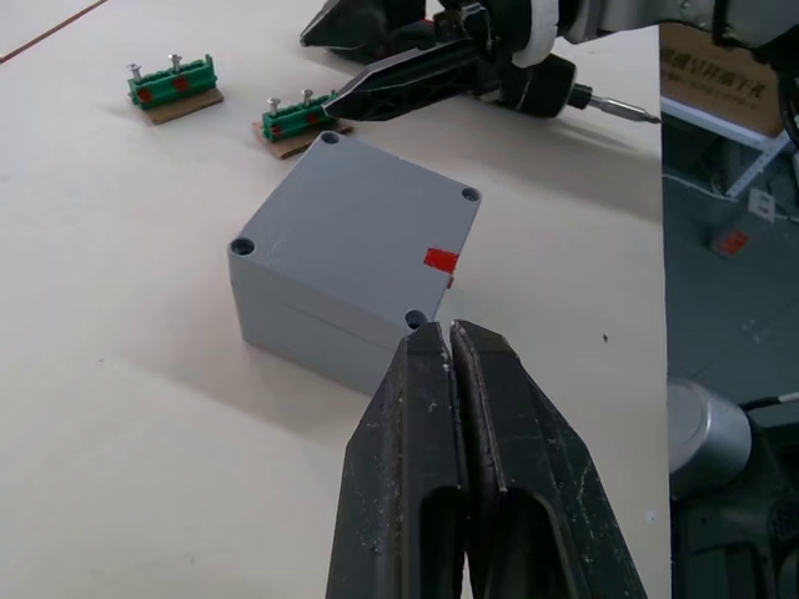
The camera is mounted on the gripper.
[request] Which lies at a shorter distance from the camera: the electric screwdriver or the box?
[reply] box
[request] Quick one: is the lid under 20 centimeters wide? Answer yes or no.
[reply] yes
